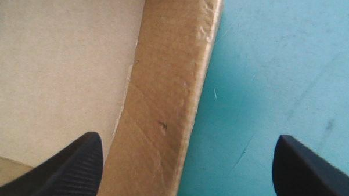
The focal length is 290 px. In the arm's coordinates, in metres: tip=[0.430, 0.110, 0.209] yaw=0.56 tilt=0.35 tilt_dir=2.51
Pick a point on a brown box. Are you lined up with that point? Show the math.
Brown box: at (70, 57)
Where the gripper would land: (191, 146)
Gap right in the image ~ -0.119 m
Gap up in the image ~ 0.043 m
Image right, in the arm's axes = (cos(yaw), sin(yaw)) = (cos(0.56), sin(0.56)) = (0.847, 0.531)
Image up, in the arm's axes = (-sin(yaw), cos(yaw)) = (-0.531, 0.847)
Move = gap right * image right + gap up * image up = -0.119 * (0.847, 0.531) + 0.043 * (-0.531, 0.847) = (-0.124, -0.027) m
Target = tip + move = (0.430, 0.110) + (-0.124, -0.027) = (0.306, 0.083) m
Distance to move = sqrt((-0.124)**2 + (-0.027)**2) = 0.127 m
Lined up (within 0.02 m)? 0.127 >= 0.02, so no
